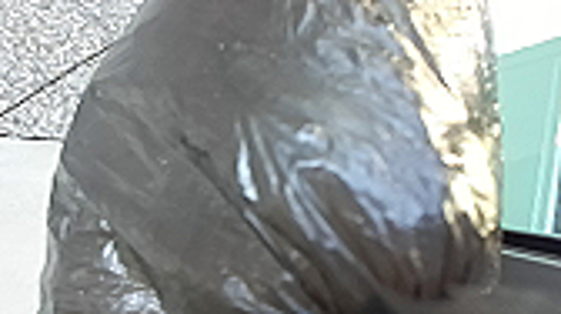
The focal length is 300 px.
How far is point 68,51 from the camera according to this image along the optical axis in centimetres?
83.0

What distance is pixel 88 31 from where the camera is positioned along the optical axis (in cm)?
86.3

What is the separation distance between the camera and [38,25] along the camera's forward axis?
0.813 metres

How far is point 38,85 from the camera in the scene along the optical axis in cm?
78.2

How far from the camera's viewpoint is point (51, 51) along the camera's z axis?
31.93 inches

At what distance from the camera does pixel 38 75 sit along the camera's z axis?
2.576 feet

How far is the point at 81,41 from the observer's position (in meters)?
0.850
